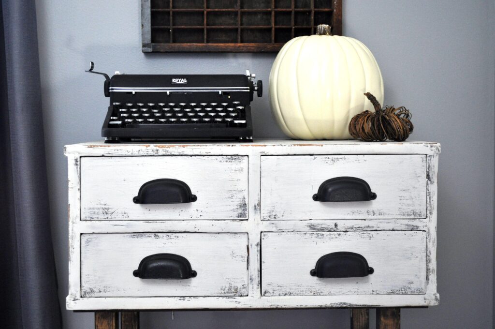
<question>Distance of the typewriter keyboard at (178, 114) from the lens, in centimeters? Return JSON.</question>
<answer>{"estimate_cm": 116.0}</answer>
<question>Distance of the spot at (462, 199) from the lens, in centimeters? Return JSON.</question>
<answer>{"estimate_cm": 146.3}</answer>
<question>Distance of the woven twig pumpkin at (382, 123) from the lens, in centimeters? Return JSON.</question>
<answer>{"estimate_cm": 113.3}</answer>
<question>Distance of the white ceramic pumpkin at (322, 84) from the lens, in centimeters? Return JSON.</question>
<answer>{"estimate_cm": 118.8}</answer>
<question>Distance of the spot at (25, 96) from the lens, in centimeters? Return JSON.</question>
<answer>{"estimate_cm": 131.5}</answer>
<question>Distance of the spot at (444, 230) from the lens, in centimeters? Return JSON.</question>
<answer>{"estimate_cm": 146.7}</answer>
